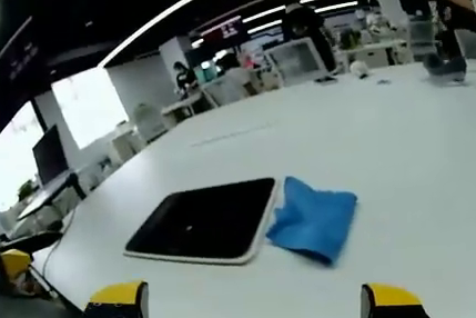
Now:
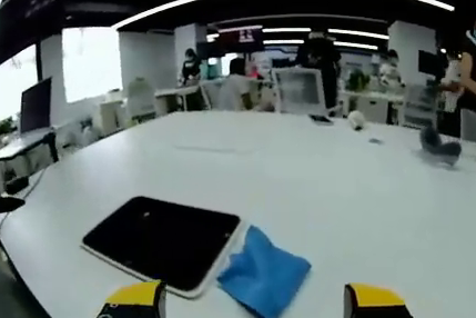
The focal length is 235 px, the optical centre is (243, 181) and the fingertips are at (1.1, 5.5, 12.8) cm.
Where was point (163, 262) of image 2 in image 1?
[209, 241]
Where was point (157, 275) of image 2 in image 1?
[205, 253]
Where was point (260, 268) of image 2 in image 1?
[306, 213]
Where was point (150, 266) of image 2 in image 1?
[197, 248]
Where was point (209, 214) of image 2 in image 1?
[243, 185]
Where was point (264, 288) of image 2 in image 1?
[316, 229]
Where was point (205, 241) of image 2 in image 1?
[246, 209]
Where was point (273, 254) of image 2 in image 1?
[316, 197]
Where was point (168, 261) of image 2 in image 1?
[213, 238]
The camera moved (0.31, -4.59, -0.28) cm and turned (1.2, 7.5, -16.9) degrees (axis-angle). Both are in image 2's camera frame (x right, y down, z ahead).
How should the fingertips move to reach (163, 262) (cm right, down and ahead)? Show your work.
In image 1: (209, 241)
Lens distortion: too large to triangulate
Estimated depth ≈ 27.5 cm
Right of the camera ≈ -10.2 cm
Down from the camera ≈ 10.4 cm
From the fingertips = (right, down, depth) - fingertips = (-10.2, 10.4, 27.5) - (1.1, 5.5, 12.8) = (-11.3, 4.9, 14.7) cm
Is that point where the fingertips would close? no
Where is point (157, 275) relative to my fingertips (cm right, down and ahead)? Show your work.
In image 1: (205, 253)
Lens distortion: too large to triangulate
Estimated depth ≈ 25.5 cm
Right of the camera ≈ -10.5 cm
Down from the camera ≈ 11.4 cm
From the fingertips = (right, down, depth) - fingertips = (-10.5, 11.4, 25.5) - (1.1, 5.5, 12.8) = (-11.6, 5.9, 12.7) cm
Is that point where the fingertips would close? no
